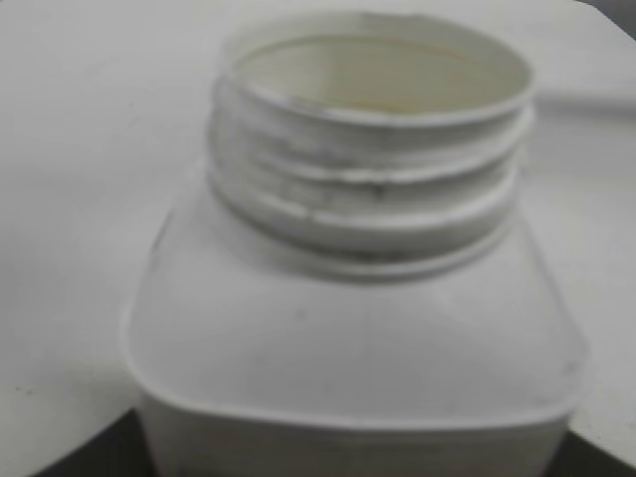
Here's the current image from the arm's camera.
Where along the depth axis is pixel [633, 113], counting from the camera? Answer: 0.333 metres
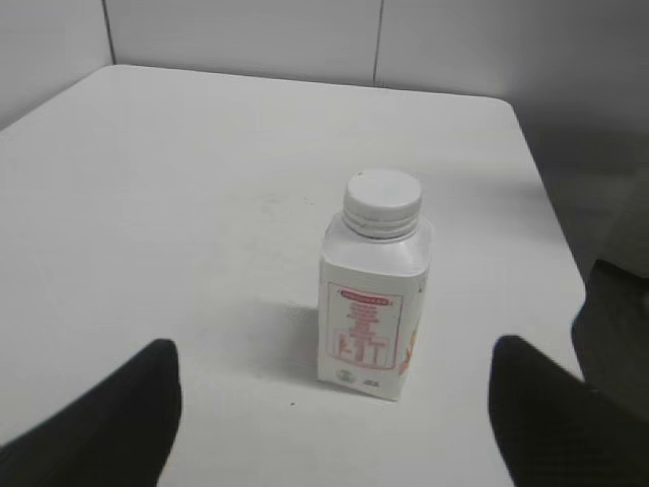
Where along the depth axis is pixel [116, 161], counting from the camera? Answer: 0.513 metres
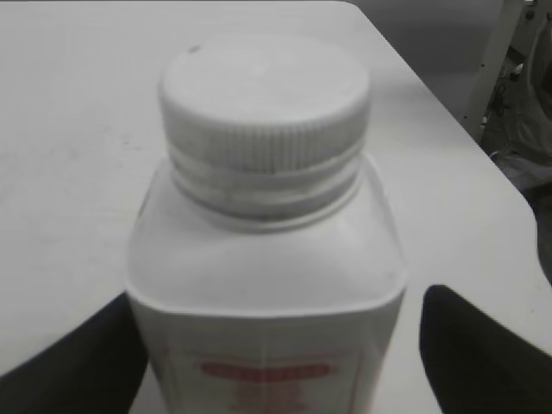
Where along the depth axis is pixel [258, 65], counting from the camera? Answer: 0.079 metres
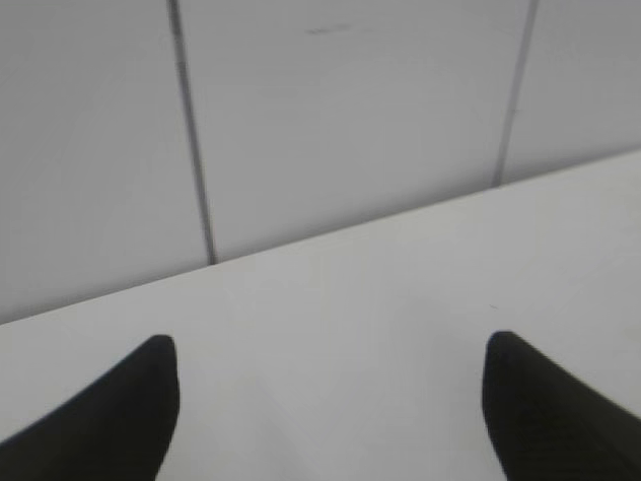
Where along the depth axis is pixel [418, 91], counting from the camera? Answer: 0.539 metres
